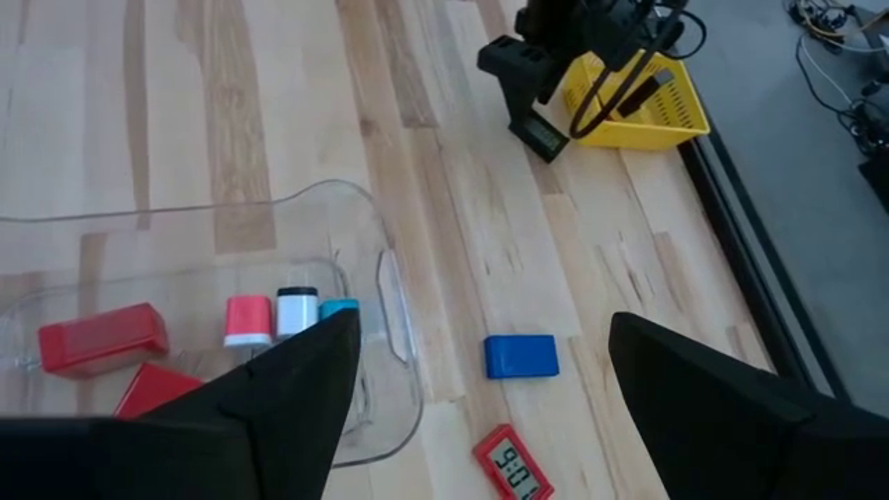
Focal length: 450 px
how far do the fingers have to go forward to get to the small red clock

17.4 cm

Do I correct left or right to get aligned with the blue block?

right

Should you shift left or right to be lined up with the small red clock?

right

